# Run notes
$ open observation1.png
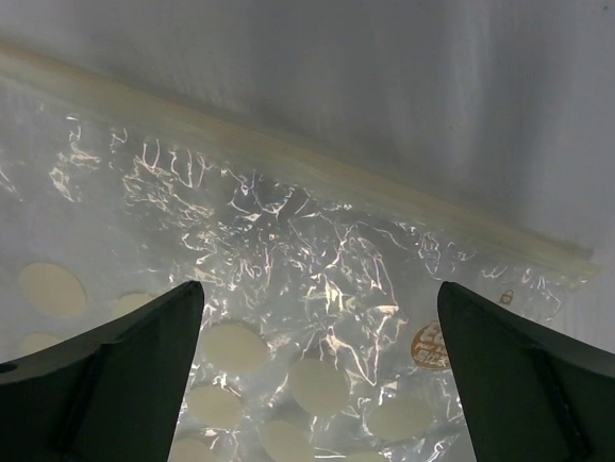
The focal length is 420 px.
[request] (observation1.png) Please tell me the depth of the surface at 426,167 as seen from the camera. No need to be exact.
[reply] 14 centimetres
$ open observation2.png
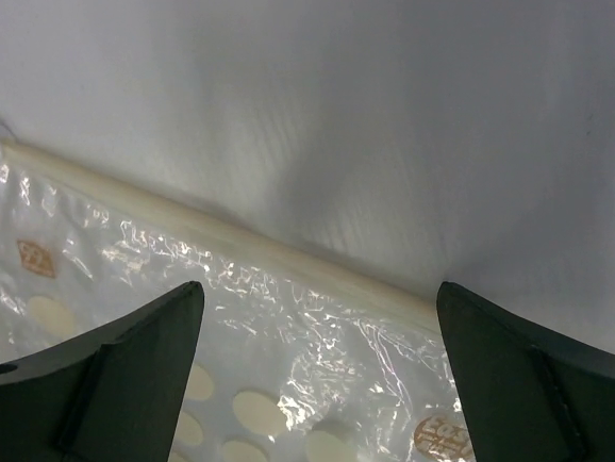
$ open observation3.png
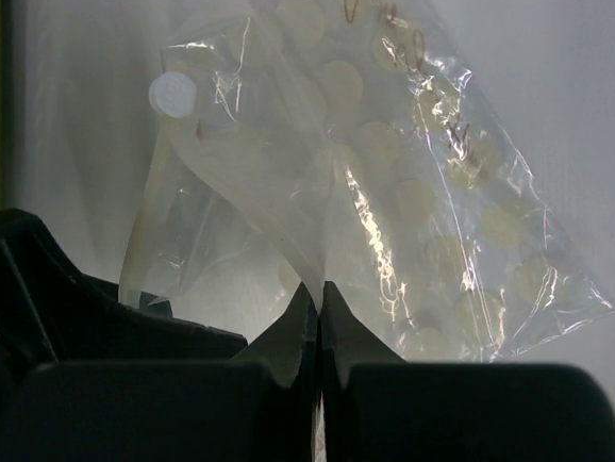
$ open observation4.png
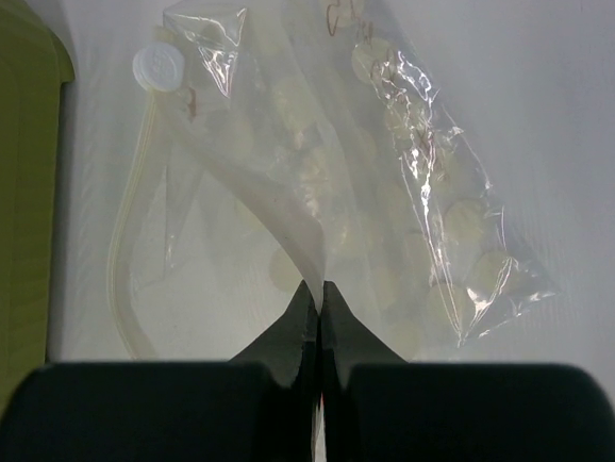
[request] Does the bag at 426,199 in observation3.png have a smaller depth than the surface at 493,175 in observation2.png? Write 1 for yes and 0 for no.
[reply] 0
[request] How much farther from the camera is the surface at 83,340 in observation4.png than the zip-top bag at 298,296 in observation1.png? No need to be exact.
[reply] 18 centimetres
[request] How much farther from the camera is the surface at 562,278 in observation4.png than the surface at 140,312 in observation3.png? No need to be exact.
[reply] 13 centimetres
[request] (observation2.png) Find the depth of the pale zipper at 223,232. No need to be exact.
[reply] 17 centimetres
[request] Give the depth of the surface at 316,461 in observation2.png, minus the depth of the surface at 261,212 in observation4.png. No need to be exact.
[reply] -9 centimetres
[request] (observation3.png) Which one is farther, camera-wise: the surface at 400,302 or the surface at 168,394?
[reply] The surface at 400,302
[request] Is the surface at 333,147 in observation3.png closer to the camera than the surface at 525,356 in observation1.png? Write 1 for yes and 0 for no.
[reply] 0
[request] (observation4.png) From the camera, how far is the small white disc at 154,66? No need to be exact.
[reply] 30 centimetres
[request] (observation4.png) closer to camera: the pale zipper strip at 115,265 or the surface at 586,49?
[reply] The surface at 586,49
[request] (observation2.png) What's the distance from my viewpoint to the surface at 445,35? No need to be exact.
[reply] 11 centimetres
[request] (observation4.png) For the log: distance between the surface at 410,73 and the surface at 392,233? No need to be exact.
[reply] 11 centimetres
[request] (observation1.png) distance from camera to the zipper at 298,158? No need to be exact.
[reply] 14 centimetres
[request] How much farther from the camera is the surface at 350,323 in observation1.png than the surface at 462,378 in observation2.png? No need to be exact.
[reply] 5 centimetres
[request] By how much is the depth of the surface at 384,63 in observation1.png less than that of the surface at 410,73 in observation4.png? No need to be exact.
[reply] 16 centimetres
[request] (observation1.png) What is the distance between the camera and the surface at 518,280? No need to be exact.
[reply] 16 centimetres
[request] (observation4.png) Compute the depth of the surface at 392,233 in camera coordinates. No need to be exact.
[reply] 29 centimetres
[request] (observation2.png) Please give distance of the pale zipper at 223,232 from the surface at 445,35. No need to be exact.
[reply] 10 centimetres
